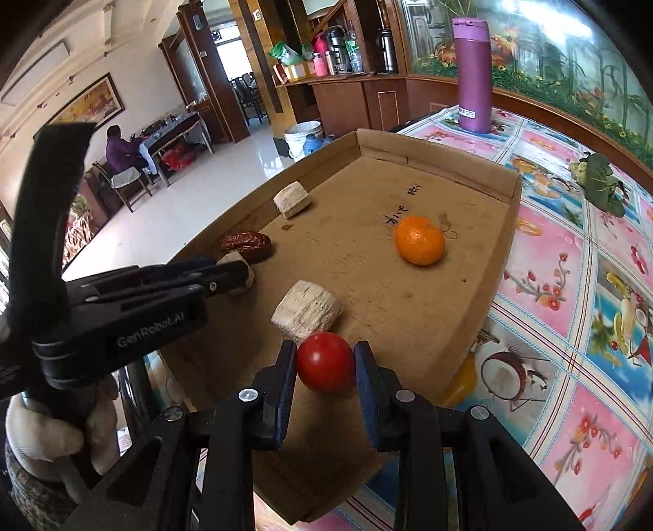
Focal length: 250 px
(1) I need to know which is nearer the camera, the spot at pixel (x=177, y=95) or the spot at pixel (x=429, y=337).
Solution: Pretty sure it's the spot at pixel (x=429, y=337).
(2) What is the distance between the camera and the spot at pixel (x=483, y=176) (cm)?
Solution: I'd estimate 19.5 centimeters.
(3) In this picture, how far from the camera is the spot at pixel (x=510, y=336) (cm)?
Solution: Maybe 12.5 centimeters.
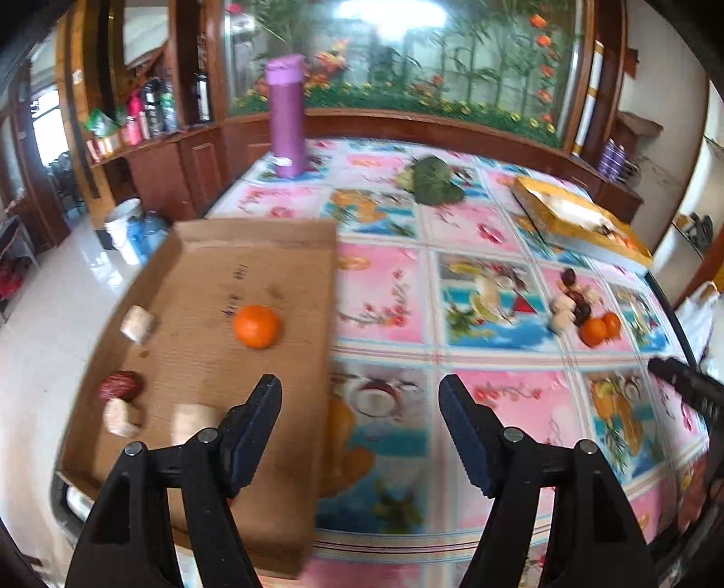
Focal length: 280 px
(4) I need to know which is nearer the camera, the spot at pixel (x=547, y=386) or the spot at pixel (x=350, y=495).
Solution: Pretty sure it's the spot at pixel (x=350, y=495).
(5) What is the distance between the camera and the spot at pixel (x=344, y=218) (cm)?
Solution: I'd estimate 35.1 centimeters.
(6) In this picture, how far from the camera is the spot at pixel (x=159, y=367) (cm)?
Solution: Maybe 19.0 centimeters.
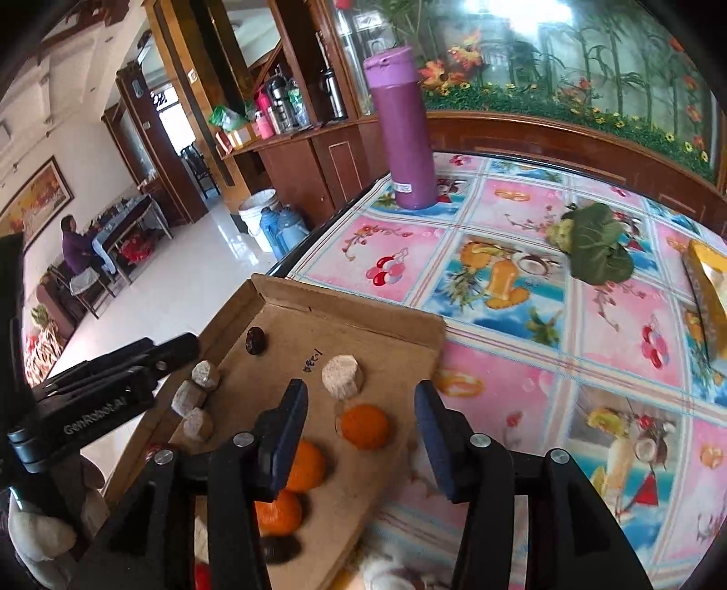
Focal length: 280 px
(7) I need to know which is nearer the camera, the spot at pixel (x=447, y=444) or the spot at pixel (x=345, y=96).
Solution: Pretty sure it's the spot at pixel (x=447, y=444).
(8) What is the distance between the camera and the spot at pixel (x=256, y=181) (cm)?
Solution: I'd estimate 177.9 centimeters.
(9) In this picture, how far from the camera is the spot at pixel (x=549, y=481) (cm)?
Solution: Maybe 5.4 centimeters.
